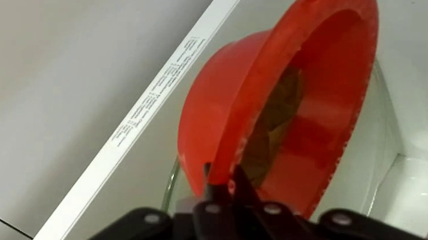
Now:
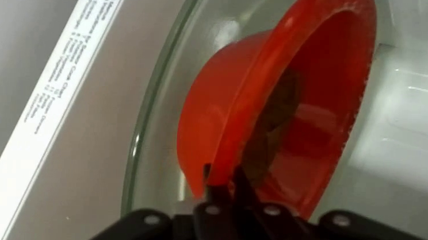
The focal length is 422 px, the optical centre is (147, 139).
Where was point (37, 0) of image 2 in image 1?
[131, 74]
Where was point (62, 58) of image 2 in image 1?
[141, 106]
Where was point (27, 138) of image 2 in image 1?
[112, 148]
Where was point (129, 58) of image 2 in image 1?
[180, 111]
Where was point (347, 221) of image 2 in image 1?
on the gripper
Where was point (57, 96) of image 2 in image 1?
[134, 126]
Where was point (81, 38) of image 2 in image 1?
[154, 95]
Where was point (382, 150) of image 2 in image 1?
out of view
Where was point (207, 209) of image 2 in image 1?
on the gripper
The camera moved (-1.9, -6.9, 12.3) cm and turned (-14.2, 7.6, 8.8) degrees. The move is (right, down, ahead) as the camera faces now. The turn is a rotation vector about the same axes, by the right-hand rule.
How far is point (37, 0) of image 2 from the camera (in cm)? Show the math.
In image 1: (131, 74)
Lens distortion: small
Corrected for the turn = (131, 74) rotated by (14.2, -7.6, -8.8) degrees = (52, -33)
Shift in y = -33 - 0 = -33 px
Pixels from centre = -33 - 139 = -172 px
Depth = (focal length × move down - pixels from centre × move ahead) / shift = (422 × (-6.9) - (-172) × 12.3) / (-33) = (-2911.8 - (-2115.6)) / (-33) = -796.2 / (-33) = 24.1 cm
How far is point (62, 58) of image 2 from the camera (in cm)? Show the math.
In image 1: (141, 106)
Lens distortion: small
Corrected for the turn = (141, 106) rotated by (14.2, -7.6, -8.8) degrees = (69, 2)
Shift in y = 2 - 58 = -56 px
Pixels from centre = 2 - 139 = -137 px
Depth = (focal length × move down - pixels from centre × move ahead) / shift = (422 × (-6.9) - (-137) × 12.3) / (-56) = (-2911.8 - (-1685.1)) / (-56) = -1226.7 / (-56) = 21.9 cm
